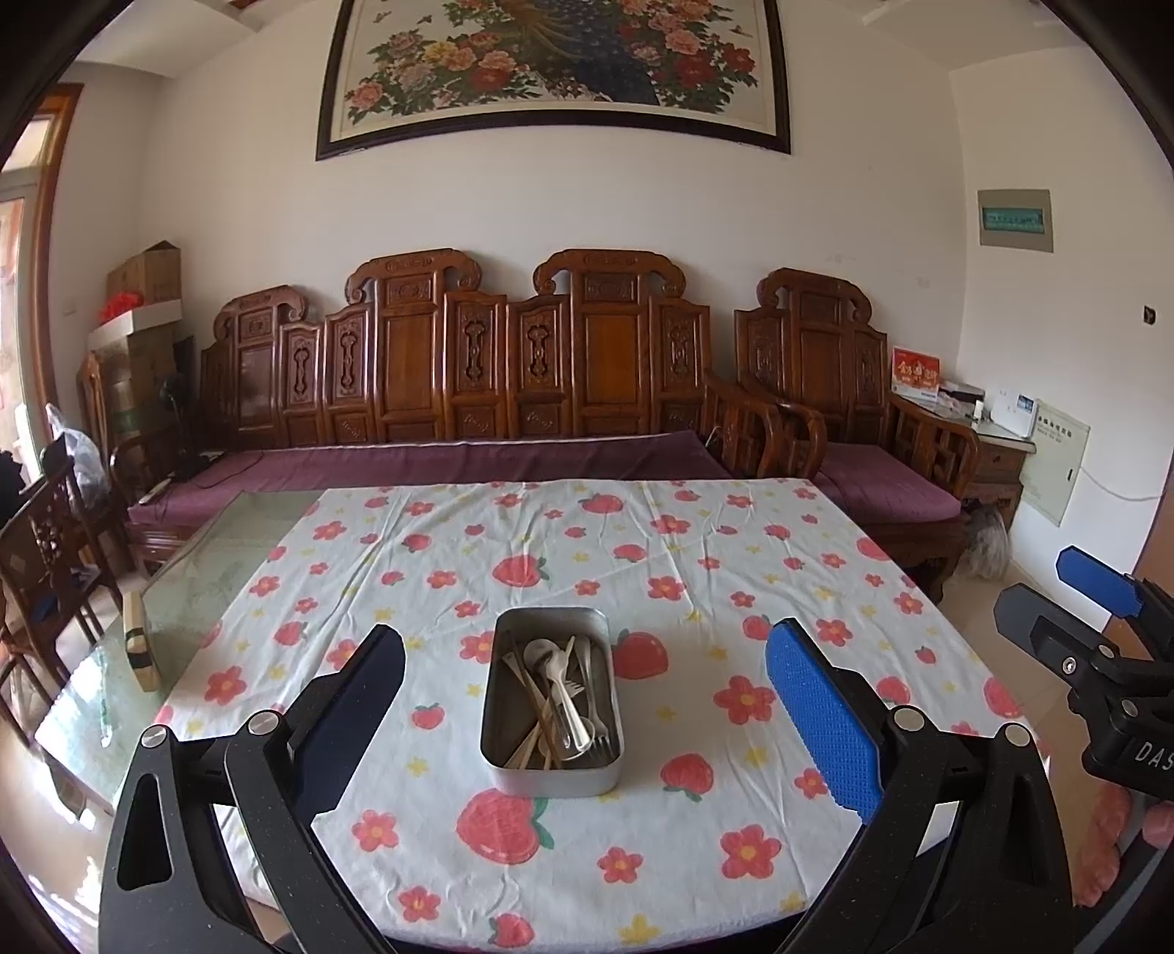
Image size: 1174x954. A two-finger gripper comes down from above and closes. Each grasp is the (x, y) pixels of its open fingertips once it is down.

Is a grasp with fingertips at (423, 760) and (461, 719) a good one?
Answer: No

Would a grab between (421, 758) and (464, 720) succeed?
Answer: No

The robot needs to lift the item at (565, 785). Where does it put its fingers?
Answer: [[514, 809], [542, 765]]

